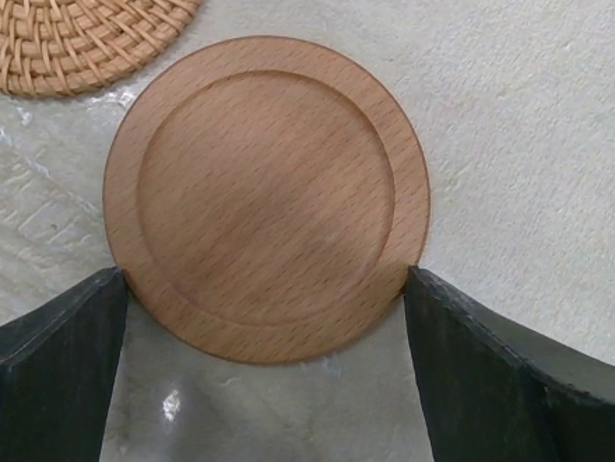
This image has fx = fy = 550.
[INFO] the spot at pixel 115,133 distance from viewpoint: 15.3 cm.
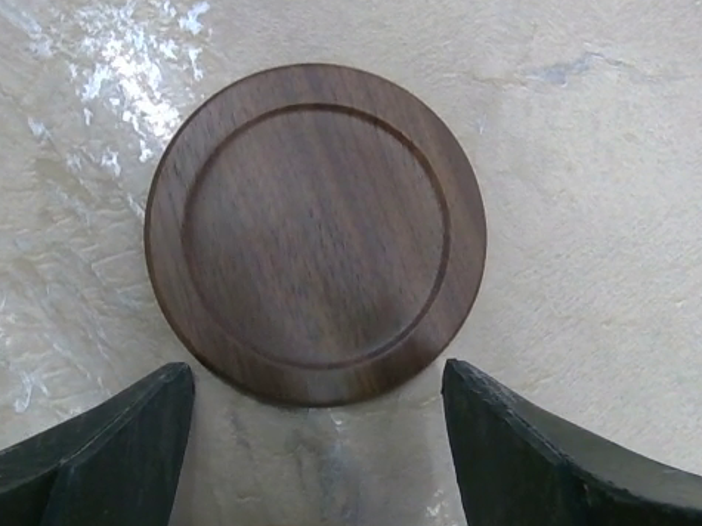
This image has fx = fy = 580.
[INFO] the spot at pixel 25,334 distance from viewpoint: 14.3 cm.
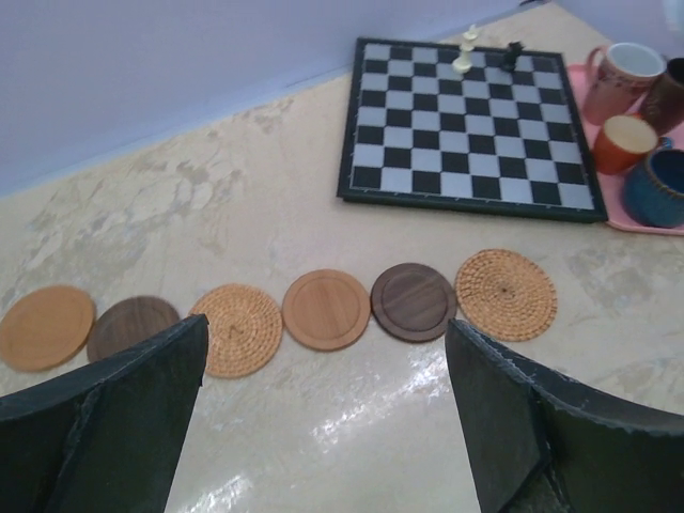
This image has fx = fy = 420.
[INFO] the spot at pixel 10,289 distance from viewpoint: 43.6 cm.
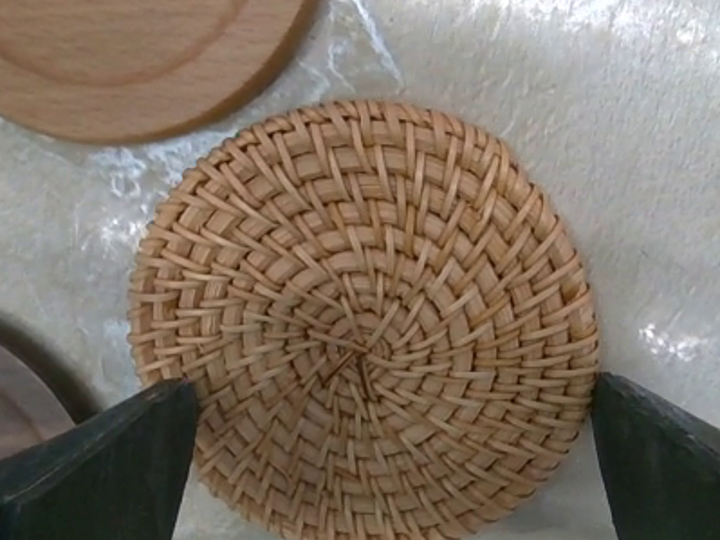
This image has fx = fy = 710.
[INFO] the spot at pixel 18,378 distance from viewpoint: 15.7 cm.
